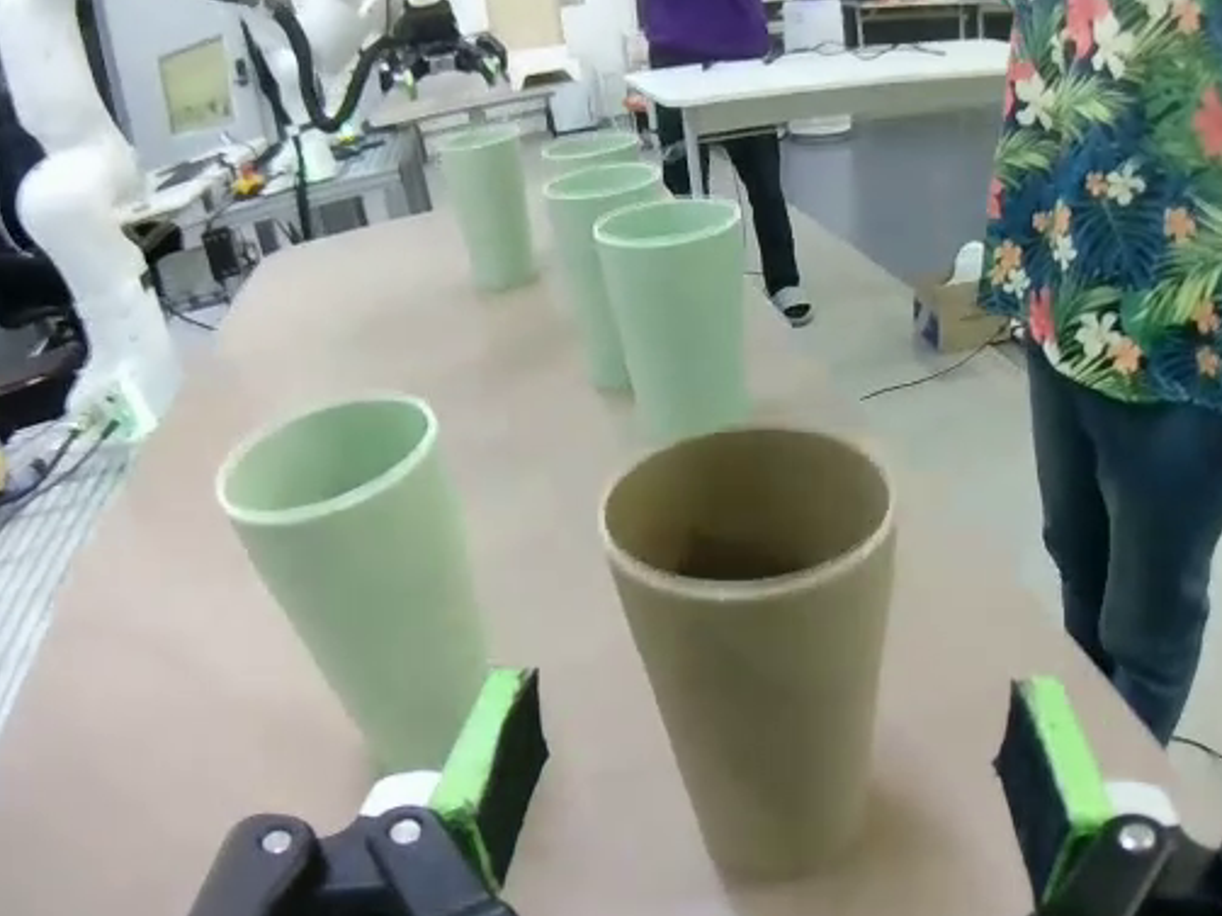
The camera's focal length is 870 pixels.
Counting sideways only, which of the mint cup at (365, 552) or the tan-brown cup at (749, 538) sits farther from the left side of the frame?
=> the tan-brown cup
Someone faces the lens and wants the tan-brown cup at (749, 538). Starting from the mint cup at (365, 552), which way should they reach, their left or right?
=> left
